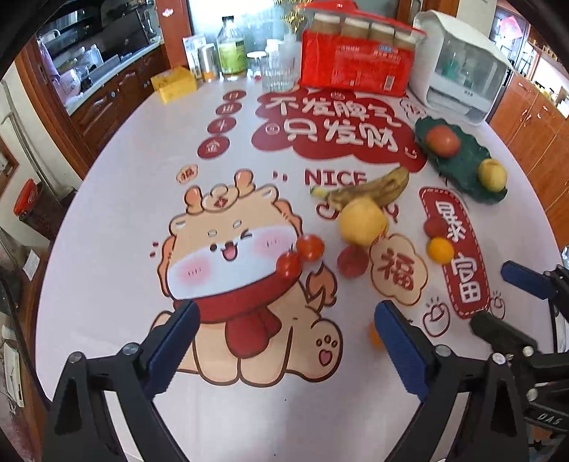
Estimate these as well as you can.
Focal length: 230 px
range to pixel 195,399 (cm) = 17
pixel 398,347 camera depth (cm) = 8
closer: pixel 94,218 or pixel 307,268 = pixel 307,268
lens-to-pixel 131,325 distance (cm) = 20
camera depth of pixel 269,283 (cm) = 23
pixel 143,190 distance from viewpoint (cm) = 30
